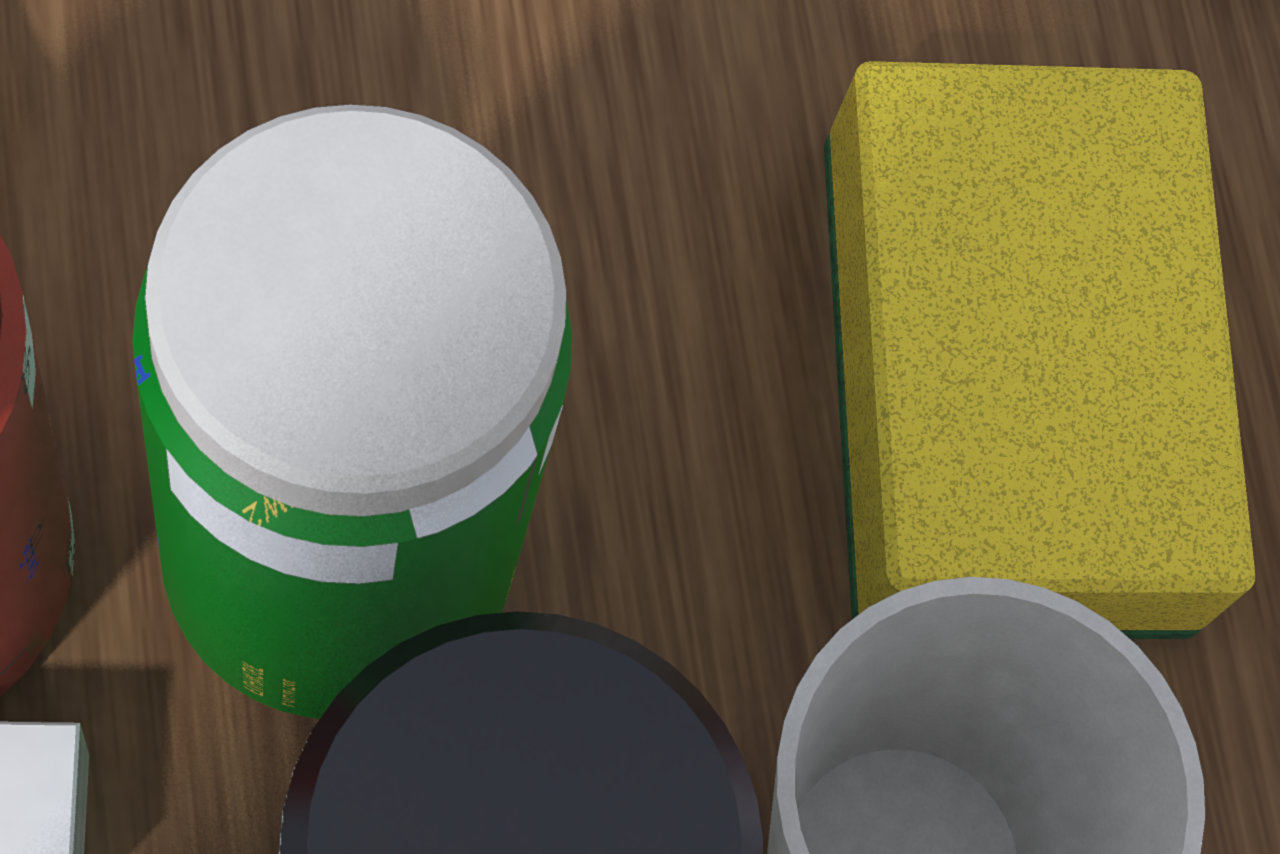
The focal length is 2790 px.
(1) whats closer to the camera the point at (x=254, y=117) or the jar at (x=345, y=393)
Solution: the jar at (x=345, y=393)
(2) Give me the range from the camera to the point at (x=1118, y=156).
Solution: 55.6 cm
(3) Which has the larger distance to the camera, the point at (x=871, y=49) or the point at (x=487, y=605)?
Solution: the point at (x=871, y=49)
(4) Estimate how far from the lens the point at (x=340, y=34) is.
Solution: 58.5 cm
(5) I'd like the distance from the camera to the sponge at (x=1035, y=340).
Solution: 54.0 cm
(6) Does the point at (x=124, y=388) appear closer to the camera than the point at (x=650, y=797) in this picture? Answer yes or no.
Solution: no
